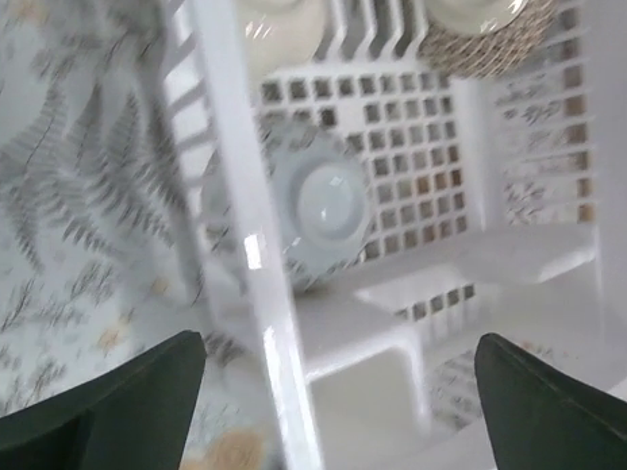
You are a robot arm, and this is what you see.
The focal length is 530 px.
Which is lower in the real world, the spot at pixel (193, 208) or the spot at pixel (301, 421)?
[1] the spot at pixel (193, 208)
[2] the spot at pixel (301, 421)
[1] the spot at pixel (193, 208)

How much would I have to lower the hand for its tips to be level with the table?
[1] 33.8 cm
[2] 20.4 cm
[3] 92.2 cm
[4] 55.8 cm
[2] 20.4 cm

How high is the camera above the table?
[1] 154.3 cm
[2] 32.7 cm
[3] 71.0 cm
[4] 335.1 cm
[2] 32.7 cm

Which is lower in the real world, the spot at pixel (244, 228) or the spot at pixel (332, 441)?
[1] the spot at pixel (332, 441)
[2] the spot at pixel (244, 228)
[1] the spot at pixel (332, 441)

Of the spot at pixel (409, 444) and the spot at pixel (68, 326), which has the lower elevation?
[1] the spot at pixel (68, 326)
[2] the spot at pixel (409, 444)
[1] the spot at pixel (68, 326)

